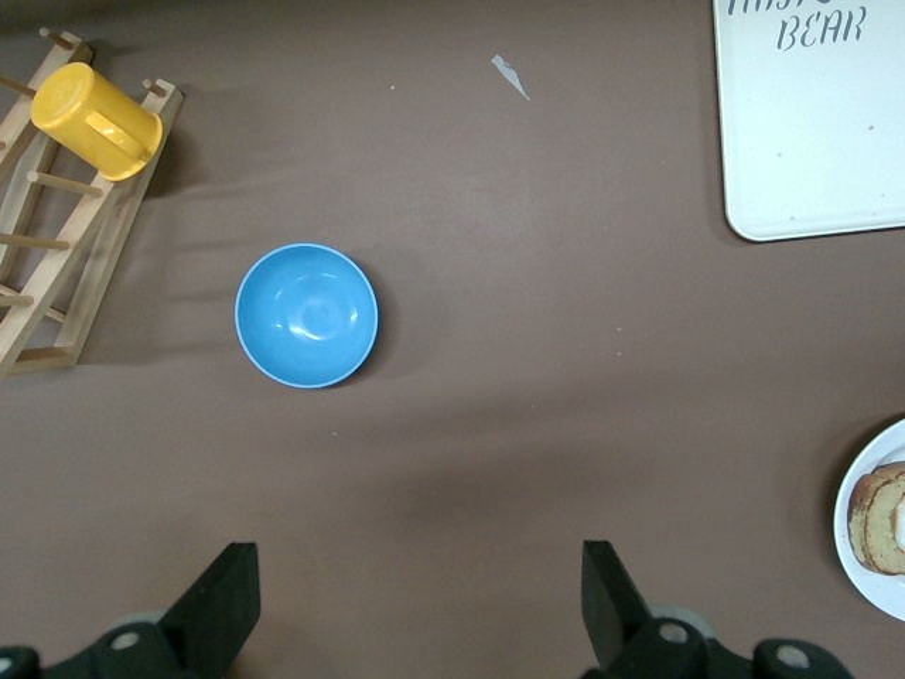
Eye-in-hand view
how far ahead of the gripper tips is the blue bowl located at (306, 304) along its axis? Looks like 393 mm.
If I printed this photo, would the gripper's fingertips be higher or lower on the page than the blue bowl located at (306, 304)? The gripper's fingertips are lower in the photo.
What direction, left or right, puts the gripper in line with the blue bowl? My answer: left.
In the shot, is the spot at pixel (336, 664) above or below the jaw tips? In the shot, the spot at pixel (336, 664) is below the jaw tips.
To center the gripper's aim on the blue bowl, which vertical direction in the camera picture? Up.
